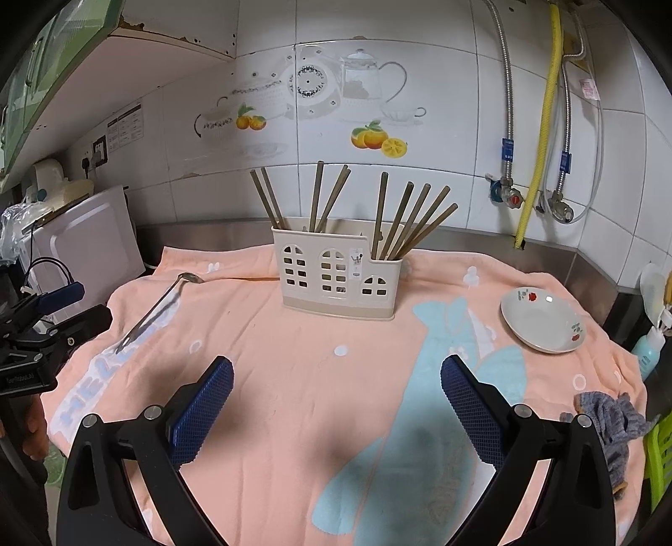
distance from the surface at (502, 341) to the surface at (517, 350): 3.1 cm.
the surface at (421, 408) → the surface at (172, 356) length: 35.9 cm.
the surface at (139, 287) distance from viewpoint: 43.4 cm.
